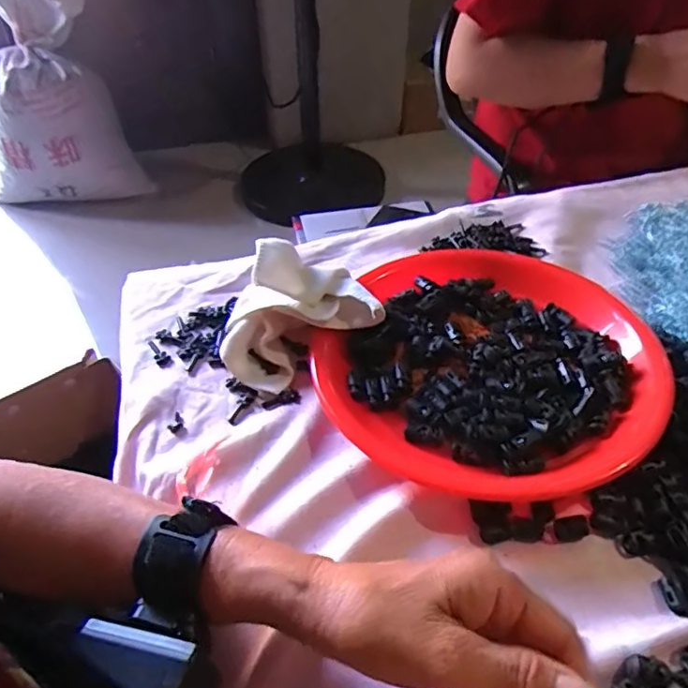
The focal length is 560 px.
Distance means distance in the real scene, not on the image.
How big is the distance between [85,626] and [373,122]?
1.72 metres

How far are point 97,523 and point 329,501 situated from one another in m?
0.14

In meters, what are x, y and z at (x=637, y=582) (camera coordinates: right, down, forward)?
(0.176, 0.143, 0.337)

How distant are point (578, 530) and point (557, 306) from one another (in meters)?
0.20

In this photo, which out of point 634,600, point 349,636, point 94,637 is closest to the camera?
point 349,636

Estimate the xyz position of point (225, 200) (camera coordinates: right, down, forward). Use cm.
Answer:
(-31.4, -37.9, 149.5)

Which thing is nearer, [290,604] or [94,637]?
[290,604]

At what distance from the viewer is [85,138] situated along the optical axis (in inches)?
52.31

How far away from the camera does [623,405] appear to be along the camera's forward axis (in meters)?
0.40

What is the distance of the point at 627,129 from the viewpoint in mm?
756

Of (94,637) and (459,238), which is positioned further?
(459,238)

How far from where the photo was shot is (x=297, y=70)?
1.40 m

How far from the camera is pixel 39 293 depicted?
1556mm

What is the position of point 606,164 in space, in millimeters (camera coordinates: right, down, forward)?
(356, -243, 775)

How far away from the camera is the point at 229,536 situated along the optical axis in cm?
28.1

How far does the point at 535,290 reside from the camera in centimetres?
50.1

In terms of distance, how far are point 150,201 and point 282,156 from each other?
1.221ft

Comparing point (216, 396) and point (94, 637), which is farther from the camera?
point (216, 396)

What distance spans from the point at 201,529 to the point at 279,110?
143.1cm

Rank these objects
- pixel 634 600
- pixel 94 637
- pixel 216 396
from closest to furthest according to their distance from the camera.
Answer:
pixel 94 637 → pixel 634 600 → pixel 216 396

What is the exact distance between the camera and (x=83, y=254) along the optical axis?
1.50 metres

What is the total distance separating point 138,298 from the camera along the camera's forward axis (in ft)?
1.65

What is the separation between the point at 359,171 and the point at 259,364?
3.747 ft
